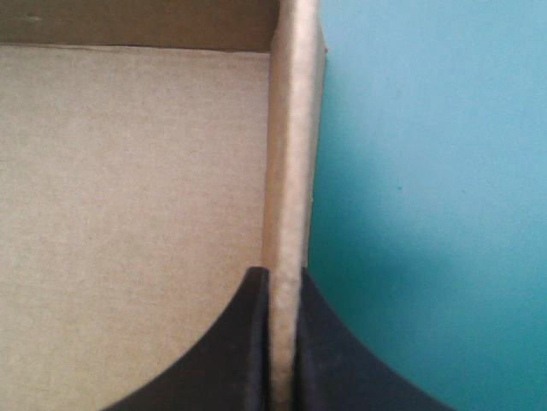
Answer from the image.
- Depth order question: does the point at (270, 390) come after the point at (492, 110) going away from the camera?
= No
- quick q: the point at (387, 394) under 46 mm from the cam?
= No
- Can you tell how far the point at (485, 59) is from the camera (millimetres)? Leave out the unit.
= 157
